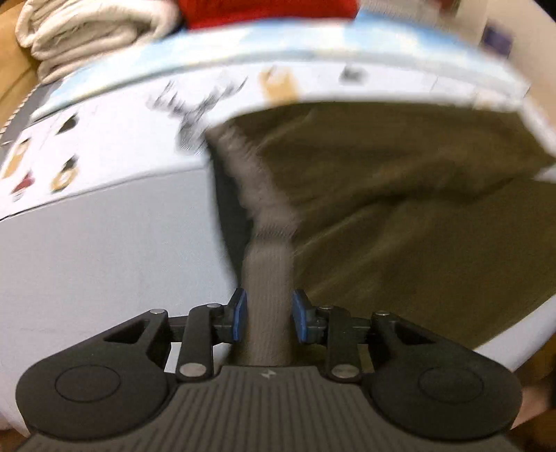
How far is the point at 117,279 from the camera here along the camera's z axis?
0.782 ft

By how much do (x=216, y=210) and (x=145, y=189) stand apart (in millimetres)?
104

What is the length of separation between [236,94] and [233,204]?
0.246 m

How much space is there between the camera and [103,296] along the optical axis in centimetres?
22.8

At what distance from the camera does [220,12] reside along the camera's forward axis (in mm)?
560

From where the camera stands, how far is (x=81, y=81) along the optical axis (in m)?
0.492

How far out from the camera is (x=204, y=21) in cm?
57.7

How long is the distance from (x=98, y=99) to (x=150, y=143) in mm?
279

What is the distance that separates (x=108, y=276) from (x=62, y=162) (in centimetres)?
27.2

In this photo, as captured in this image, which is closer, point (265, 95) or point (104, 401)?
point (104, 401)

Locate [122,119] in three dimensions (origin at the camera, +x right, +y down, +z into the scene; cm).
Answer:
(-26.8, -20.3, 37.9)

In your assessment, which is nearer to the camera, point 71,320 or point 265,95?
point 71,320

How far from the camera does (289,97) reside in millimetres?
397

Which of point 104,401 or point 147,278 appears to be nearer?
point 104,401

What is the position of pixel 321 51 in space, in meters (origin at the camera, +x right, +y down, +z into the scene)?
(0.121, -0.430, 0.501)

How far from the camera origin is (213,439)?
0.124ft

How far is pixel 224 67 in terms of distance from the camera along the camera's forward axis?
0.461m

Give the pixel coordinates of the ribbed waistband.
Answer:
(267, 278)
